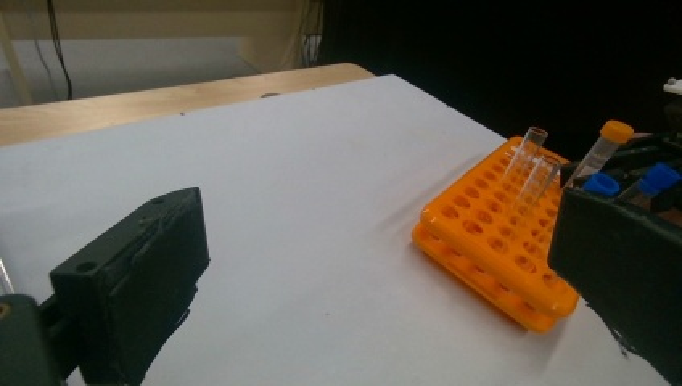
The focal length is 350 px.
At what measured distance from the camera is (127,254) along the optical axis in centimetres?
6.1

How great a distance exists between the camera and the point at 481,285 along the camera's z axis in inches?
10.72

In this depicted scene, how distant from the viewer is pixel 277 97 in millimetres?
478

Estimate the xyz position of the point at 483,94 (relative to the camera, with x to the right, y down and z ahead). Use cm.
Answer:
(46.5, -32.3, 113.6)

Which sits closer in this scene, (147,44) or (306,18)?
(306,18)

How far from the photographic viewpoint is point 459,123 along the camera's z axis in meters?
0.542

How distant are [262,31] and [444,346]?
1.755m

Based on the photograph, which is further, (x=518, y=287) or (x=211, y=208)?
(x=211, y=208)

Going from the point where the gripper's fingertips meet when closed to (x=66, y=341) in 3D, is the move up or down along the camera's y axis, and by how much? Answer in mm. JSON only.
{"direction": "down", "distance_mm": 21}

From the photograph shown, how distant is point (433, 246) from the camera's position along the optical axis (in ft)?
0.952

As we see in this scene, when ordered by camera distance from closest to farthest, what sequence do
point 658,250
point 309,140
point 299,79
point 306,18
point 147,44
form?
point 658,250 → point 309,140 → point 299,79 → point 306,18 → point 147,44

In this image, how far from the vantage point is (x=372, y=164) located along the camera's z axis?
0.402m

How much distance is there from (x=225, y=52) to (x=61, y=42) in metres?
1.134

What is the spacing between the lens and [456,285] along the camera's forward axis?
293mm

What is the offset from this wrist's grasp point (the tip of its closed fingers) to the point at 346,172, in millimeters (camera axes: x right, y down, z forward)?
(-4, -24, 269)

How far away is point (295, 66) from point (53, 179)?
5.751 ft

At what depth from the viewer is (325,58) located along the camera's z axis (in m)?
1.511

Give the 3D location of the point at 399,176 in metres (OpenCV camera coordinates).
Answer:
(0.067, -0.019, 0.397)

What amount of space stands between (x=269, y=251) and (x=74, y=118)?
0.287m

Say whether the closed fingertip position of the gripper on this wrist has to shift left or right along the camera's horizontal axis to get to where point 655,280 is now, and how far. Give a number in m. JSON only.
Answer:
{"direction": "right", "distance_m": 0.048}

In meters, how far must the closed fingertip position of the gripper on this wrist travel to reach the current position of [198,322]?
0.169

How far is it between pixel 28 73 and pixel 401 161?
1.498 metres

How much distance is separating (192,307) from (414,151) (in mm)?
316

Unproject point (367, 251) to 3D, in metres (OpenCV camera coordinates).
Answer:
(0.023, 0.050, 0.300)

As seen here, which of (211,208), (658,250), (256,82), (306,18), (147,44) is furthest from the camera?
(147,44)

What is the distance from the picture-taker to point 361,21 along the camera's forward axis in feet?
4.574
